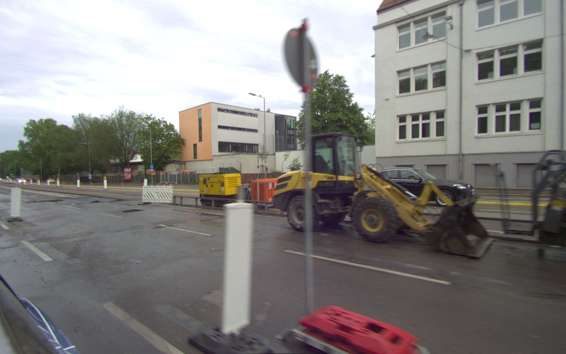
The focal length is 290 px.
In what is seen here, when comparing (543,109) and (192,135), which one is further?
(192,135)

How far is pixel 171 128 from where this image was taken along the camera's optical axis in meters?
57.9

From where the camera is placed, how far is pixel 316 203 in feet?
25.6

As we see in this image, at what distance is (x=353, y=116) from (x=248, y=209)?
36.9m

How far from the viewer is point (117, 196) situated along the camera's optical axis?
2498cm

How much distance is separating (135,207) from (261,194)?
23.5 ft

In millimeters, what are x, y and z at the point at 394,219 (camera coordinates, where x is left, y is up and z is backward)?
(-2502, -920, -6341)

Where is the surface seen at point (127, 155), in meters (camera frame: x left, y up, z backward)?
(34.21, 4.55, -66.48)

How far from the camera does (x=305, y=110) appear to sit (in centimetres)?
288

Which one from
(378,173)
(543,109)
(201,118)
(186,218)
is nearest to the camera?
(378,173)

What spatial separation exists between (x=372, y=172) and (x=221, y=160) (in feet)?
149

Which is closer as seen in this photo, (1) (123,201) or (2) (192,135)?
(1) (123,201)

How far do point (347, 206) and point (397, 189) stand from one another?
4.82 ft

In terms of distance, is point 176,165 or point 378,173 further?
point 176,165

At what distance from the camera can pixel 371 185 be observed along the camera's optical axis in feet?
23.9

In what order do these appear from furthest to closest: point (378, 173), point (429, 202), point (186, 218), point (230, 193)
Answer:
point (230, 193), point (186, 218), point (378, 173), point (429, 202)

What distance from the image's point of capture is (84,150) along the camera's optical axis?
248 feet

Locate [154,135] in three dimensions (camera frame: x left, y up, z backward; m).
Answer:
(23.32, 7.45, -55.33)

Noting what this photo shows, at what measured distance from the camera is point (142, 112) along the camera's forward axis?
7125cm

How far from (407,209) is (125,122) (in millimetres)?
73402

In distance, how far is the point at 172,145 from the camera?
58090 millimetres

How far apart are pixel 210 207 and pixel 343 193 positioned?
8.30m

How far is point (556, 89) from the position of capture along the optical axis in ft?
61.1
